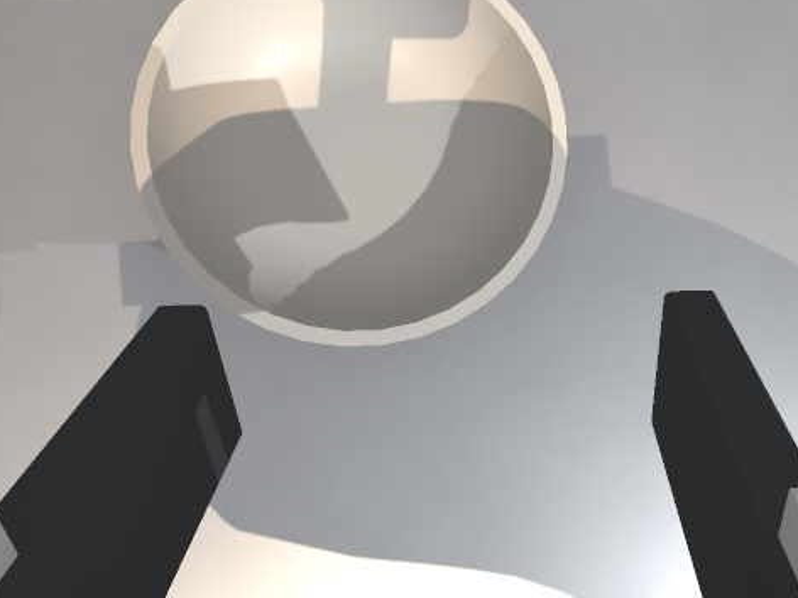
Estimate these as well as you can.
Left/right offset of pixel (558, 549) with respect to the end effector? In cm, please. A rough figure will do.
Right 2 cm
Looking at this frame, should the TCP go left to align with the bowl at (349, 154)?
Yes
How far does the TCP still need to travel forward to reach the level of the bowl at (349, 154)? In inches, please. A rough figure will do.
~3 in
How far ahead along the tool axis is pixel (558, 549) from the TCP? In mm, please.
~26 mm
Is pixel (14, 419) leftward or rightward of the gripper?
Left
